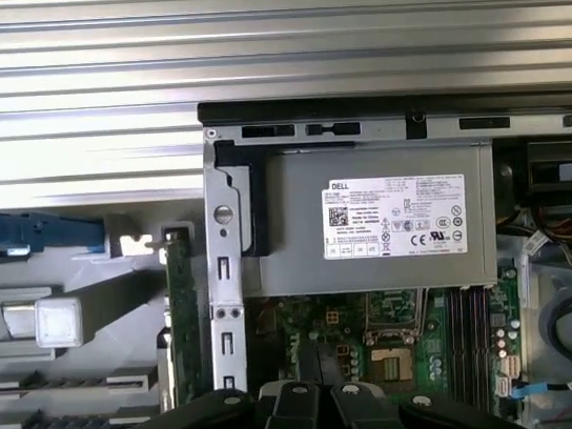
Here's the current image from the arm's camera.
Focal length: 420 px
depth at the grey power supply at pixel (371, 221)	224 millimeters
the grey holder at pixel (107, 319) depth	280 millimeters
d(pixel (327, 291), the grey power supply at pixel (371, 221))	45 millimeters
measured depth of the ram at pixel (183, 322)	311 millimeters
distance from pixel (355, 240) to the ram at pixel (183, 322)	160 millimeters
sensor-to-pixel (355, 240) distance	223 millimeters
